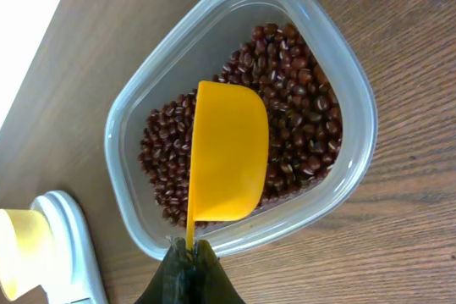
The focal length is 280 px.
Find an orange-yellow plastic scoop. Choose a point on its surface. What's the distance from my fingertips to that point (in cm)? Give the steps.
Where the fingertips would meet: at (194, 252), depth ≈ 9.5 cm
Orange-yellow plastic scoop: at (229, 145), depth ≈ 10.1 cm
Ahead = object depth - fingertip depth = 10.1 - 9.5 = 0.6 cm
Right of the fingertips ≈ 1.3 cm
Down from the fingertips ≈ -3.7 cm
Total distance = √(ahead² + right² + down²) = √(0.6² + 1.3² + (-3.7)²) = 4.0 cm
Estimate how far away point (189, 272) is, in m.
0.073
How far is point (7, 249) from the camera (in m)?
0.403
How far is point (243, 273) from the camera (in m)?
0.215
